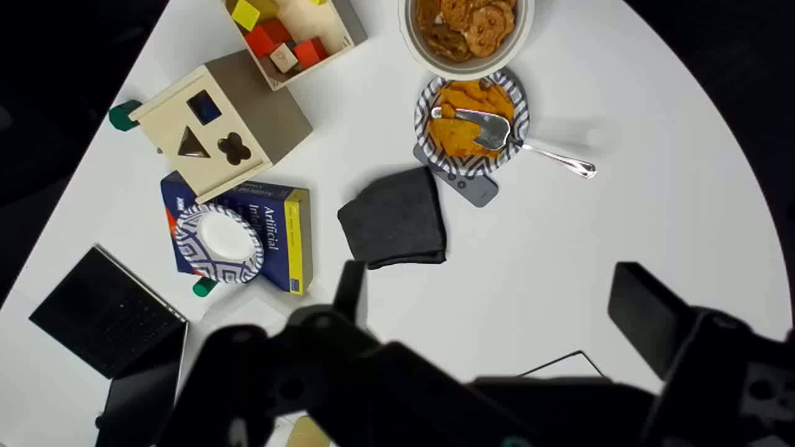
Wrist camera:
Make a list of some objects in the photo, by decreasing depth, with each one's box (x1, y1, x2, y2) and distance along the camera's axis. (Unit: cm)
black laptop: [30, 246, 188, 447], 97.1 cm
patterned paper bowl: [176, 203, 265, 283], 76.3 cm
blue book: [161, 171, 312, 295], 72.4 cm
black folded cloth: [338, 167, 447, 269], 71.0 cm
gray remote control: [414, 145, 499, 207], 67.7 cm
patterned paper bowl: [414, 71, 529, 178], 64.1 cm
metal serving spoon: [431, 107, 597, 179], 61.6 cm
red wooden block: [293, 37, 328, 70], 60.4 cm
red wooden block: [245, 19, 292, 58], 57.6 cm
wooden shape sorter box: [130, 51, 312, 203], 57.3 cm
white bowl of cookies: [399, 0, 535, 81], 56.6 cm

